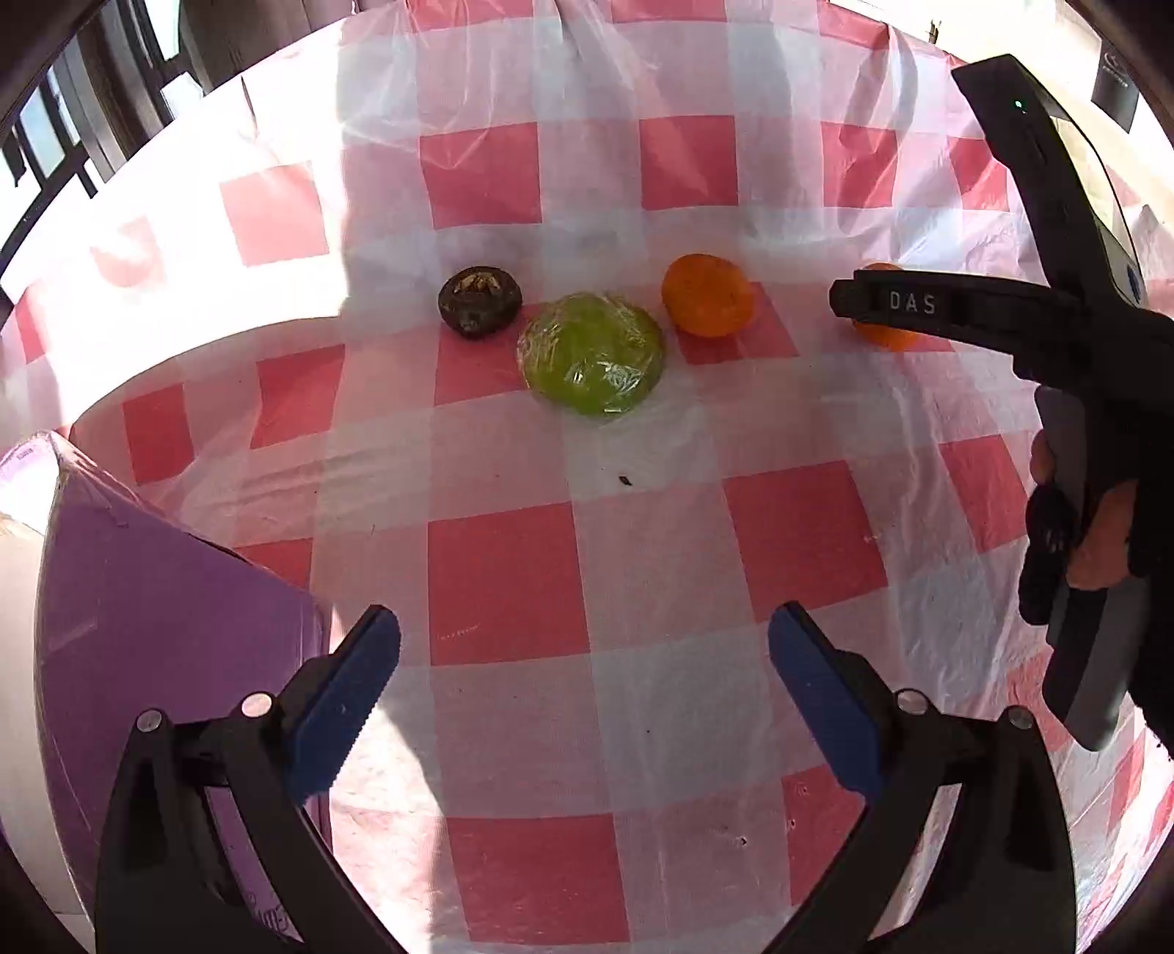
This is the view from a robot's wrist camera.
Prompt: is the green fruit at (593,352) narrow enough for a gripper opening of 8.3 centimetres?
Response: yep

Prompt: Toward the small orange at (706,296), how far does the green fruit at (593,352) need to go in each camera direction: left/right, up/down, forward/back? Give it in cm. Count right and up and forward as positive.
Response: 4.7, 2.9, 0.8

